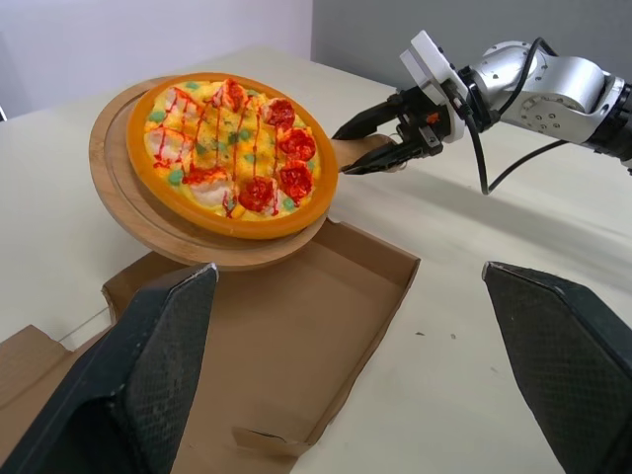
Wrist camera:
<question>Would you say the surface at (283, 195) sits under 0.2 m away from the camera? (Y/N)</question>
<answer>N</answer>
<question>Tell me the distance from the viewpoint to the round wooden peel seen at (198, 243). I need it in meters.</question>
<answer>0.263 m</answer>
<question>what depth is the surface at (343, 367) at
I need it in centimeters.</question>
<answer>29.6 cm</answer>
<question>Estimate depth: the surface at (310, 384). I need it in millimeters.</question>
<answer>283 mm</answer>
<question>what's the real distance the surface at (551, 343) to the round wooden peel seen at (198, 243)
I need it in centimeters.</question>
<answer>22.7 cm</answer>
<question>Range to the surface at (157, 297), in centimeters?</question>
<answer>7.2 cm</answer>
